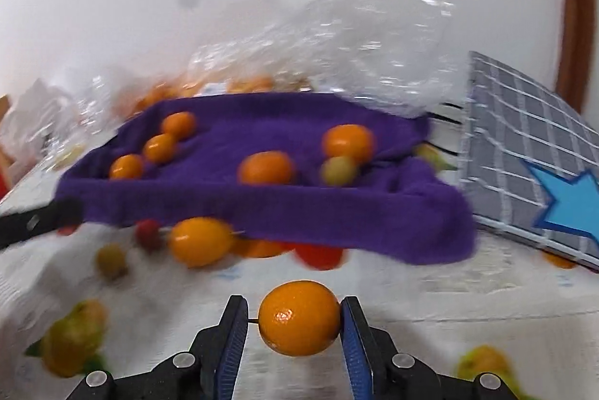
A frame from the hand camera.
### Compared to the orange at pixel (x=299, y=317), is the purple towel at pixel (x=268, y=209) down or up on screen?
up

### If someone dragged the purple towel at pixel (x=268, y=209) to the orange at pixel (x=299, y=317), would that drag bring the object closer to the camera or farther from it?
closer

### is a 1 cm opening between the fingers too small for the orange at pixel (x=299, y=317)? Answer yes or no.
yes

